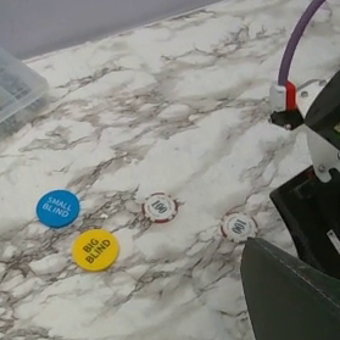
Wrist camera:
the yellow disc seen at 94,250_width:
0.050 m.
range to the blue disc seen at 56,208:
0.549 m.
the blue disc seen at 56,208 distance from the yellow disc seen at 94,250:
0.071 m.
